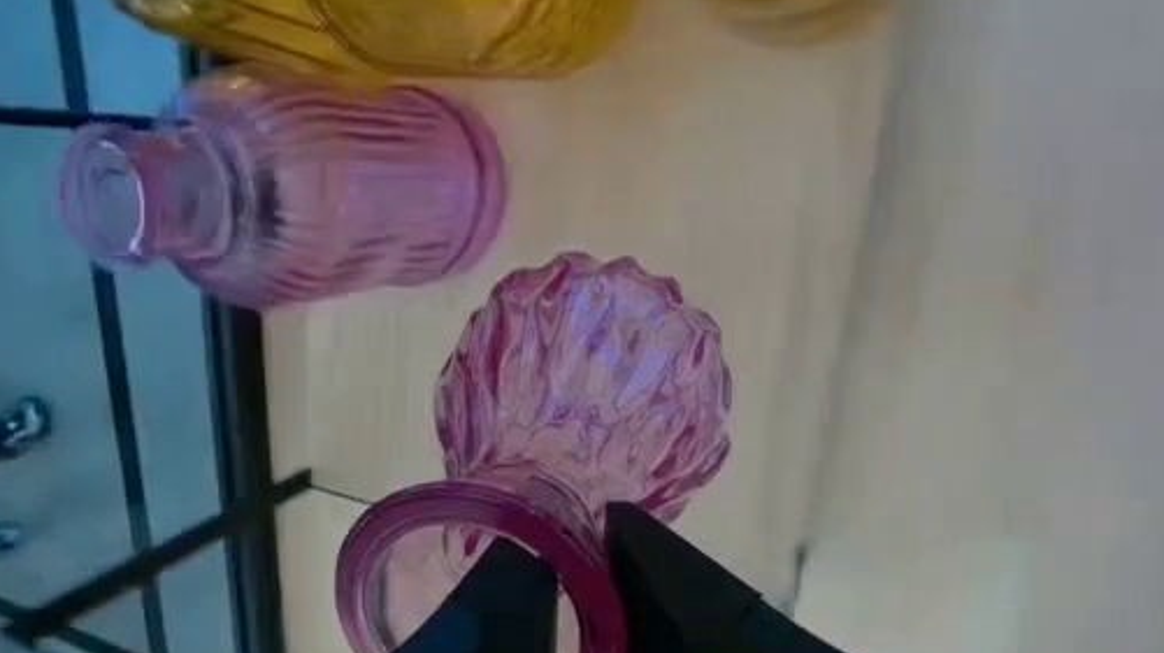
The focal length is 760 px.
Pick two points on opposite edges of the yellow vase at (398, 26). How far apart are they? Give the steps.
True span ~ 12.9 cm
Edge pixels: (152, 26), (623, 26)
Span in pixels = 623 - 152 = 471 px
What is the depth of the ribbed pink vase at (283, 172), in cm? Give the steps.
True span ~ 5.7 cm
Edge pixels: (271, 305), (293, 78)
Span in pixels = sqrt((293 - 271)**2 + (305 - 78)**2) = 228 px
Distance = focal length * true span / span in pixels = 760 * 5.7 / 228 = 19.0 cm
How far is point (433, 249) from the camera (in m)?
0.237
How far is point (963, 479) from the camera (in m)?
0.256
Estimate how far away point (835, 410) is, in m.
0.269
